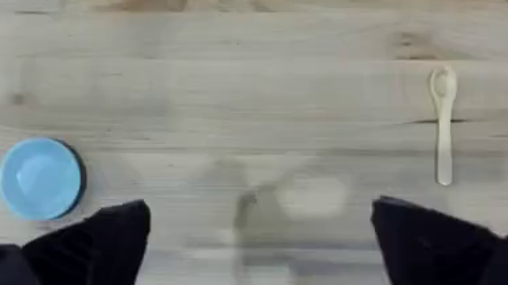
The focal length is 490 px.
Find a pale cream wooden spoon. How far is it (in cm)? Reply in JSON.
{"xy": [444, 77], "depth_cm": 46.2}
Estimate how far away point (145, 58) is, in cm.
47.4
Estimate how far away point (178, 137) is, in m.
0.47
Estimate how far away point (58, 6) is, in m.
0.48
